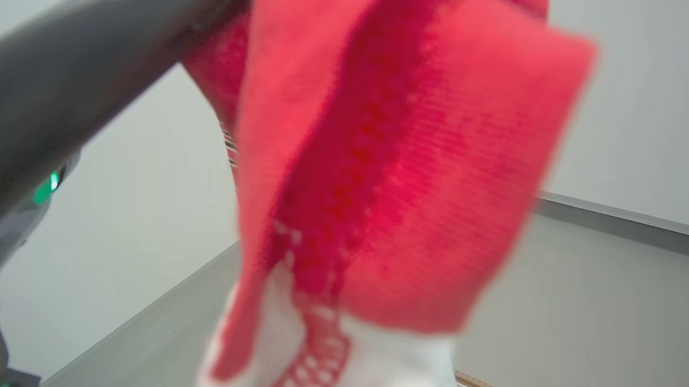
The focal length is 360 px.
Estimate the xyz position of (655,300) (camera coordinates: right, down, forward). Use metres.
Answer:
(0.535, 0.184, 0.638)

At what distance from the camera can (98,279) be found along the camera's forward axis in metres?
0.61

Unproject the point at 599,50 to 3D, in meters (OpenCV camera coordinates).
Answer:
(0.413, -0.232, 0.620)

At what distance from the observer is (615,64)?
0.62 metres

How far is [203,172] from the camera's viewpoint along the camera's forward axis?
0.72m

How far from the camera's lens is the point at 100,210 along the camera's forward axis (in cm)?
58.6

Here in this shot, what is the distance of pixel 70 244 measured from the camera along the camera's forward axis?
0.56 metres

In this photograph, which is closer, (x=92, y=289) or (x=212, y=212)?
(x=92, y=289)

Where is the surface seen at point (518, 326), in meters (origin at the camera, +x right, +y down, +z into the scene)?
(0.311, 0.238, 0.654)

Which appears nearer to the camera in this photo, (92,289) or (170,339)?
(92,289)

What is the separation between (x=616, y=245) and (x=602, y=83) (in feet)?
1.09

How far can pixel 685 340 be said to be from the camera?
0.57m

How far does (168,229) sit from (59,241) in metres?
0.19

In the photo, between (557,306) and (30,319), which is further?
(557,306)

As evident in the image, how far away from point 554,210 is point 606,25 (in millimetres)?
425

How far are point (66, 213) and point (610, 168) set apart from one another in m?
0.98

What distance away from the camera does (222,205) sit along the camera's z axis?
30.33 inches

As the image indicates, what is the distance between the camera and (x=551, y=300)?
68.3 cm

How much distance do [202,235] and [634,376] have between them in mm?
796

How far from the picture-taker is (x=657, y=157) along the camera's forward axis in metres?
0.64

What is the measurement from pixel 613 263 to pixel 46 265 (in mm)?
1044
